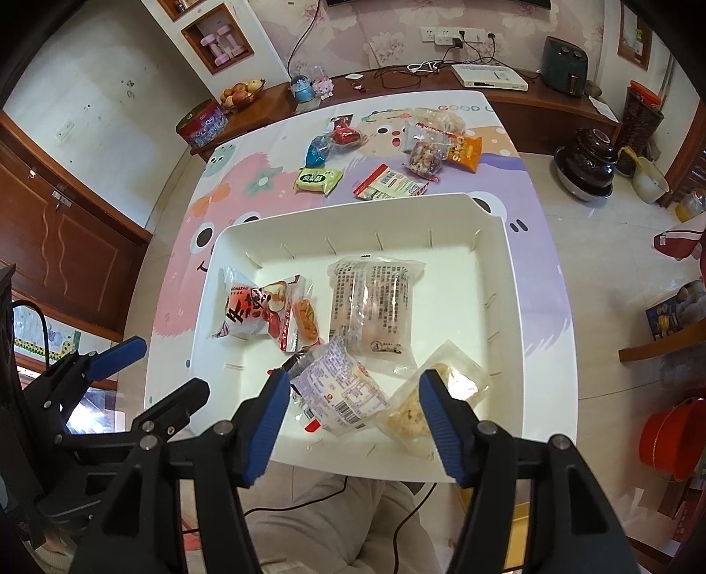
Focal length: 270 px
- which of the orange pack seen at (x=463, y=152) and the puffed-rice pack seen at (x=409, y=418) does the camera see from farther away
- The orange pack sits farther back.
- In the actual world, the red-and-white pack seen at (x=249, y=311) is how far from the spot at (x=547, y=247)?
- It's about 35.9 cm.
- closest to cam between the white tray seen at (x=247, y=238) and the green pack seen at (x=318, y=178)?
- The white tray is nearer.
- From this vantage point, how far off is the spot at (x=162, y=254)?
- Depth: 156.8 cm.
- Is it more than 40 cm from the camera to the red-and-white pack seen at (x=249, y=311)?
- No
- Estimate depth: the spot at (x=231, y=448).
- Around 7.0 cm.
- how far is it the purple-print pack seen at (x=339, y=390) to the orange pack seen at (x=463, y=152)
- They're about 34.2 cm apart.
